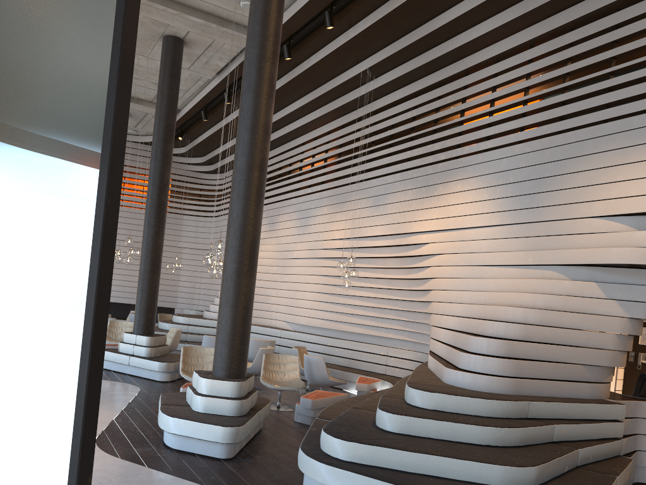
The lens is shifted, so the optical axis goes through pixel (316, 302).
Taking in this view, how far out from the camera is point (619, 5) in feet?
20.2

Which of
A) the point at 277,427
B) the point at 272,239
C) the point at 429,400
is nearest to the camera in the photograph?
the point at 429,400

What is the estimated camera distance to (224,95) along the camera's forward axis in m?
12.2

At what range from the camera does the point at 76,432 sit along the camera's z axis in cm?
130

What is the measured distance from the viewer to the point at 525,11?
6.80 meters

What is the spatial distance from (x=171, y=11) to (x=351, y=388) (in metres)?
7.11

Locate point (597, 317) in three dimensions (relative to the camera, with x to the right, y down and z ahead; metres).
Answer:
(3.00, 0.16, 5.95)

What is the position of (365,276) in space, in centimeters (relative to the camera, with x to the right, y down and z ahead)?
(92, -50, 1042)

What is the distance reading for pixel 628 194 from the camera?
585 centimetres

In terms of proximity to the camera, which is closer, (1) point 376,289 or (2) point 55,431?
(2) point 55,431

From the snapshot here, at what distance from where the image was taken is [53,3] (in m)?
1.37

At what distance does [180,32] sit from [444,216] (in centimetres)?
561

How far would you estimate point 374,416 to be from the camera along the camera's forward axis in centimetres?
554

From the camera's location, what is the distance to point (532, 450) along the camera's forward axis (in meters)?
4.78

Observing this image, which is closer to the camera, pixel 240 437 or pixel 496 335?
pixel 240 437

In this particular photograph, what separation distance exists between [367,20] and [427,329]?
492 centimetres

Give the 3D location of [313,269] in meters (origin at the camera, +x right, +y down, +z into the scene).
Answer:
(-0.06, -0.71, 11.77)

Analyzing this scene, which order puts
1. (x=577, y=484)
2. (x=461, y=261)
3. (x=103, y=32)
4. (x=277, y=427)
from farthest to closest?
(x=461, y=261) → (x=277, y=427) → (x=577, y=484) → (x=103, y=32)

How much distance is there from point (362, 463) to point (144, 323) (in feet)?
21.1

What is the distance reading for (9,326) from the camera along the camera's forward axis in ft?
4.53

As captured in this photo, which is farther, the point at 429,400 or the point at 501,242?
the point at 501,242

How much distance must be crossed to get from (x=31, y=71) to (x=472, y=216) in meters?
7.08

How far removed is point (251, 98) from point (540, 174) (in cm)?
363
